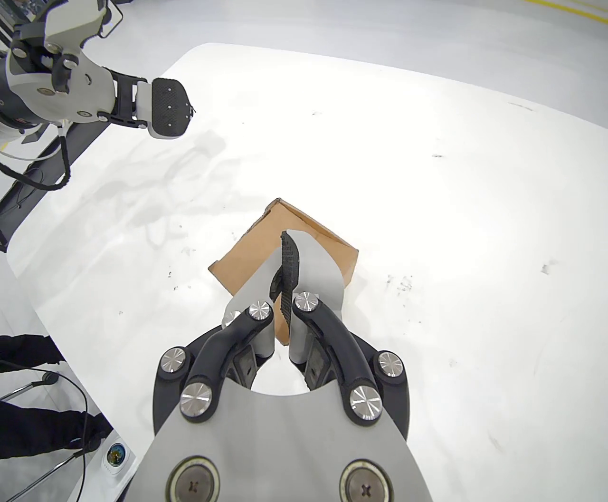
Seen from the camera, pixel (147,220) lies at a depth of 0.31 meters.
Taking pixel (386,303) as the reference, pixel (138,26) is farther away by 1.98 meters.
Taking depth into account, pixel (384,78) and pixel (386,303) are 0.34 meters apart.
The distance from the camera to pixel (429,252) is 0.22 meters.
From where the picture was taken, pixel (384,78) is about 0.33 meters away.
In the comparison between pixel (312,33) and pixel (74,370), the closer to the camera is pixel (74,370).
